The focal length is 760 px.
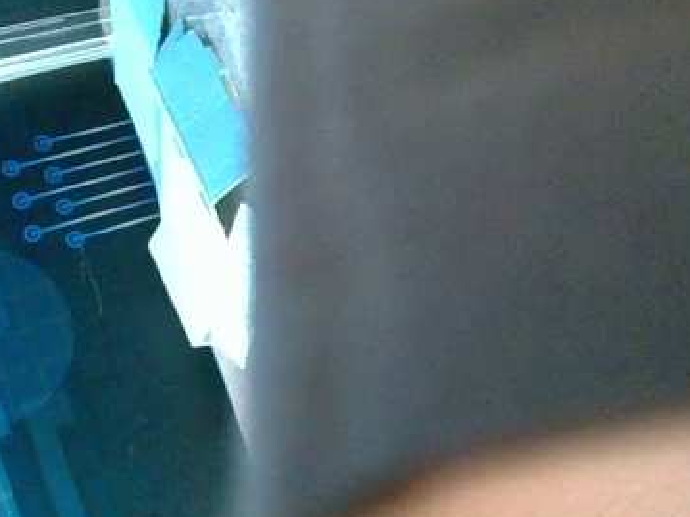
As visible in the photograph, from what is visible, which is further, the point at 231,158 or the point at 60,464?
the point at 60,464

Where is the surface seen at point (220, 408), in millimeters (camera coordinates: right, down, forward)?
(-131, 157, 776)

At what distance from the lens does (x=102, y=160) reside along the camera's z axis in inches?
31.33

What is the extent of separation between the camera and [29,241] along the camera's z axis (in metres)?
0.754

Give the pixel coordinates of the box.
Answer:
(594, 123)

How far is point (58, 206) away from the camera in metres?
0.770

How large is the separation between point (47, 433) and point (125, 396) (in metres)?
0.084

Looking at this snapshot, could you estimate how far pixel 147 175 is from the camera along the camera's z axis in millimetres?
807

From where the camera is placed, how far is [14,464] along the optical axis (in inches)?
27.59

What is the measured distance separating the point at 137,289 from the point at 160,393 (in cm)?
11.1

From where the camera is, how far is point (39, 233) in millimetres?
758

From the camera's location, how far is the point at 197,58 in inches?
16.63

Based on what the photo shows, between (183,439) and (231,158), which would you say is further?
(183,439)

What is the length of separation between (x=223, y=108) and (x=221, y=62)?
0.026 m

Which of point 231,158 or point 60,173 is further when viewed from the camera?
point 60,173

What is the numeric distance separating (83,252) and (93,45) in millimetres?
221

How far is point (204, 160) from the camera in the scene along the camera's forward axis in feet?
1.348

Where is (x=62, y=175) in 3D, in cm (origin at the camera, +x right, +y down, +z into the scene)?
(-29.8, -8.7, 77.9)
